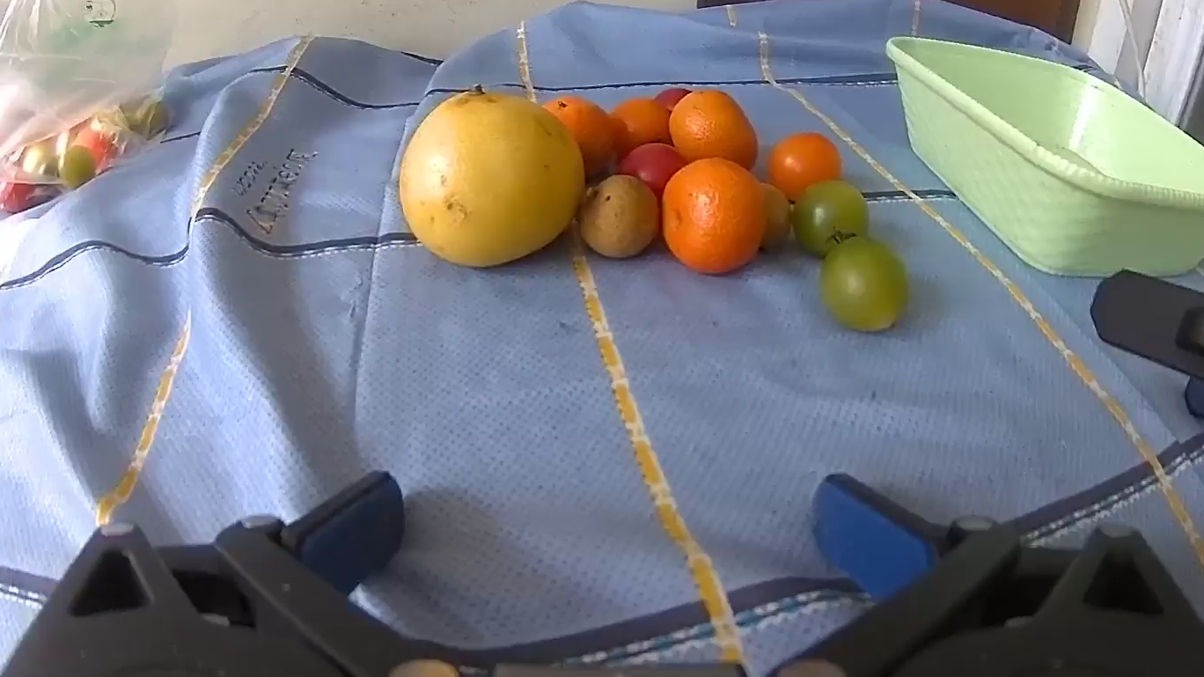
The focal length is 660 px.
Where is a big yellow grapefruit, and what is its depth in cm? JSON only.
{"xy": [490, 178], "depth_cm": 19.4}
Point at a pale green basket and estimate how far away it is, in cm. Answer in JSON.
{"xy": [1067, 164], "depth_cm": 18.2}
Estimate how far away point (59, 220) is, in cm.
23.4
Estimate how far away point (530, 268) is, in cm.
21.9
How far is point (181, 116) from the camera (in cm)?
36.1
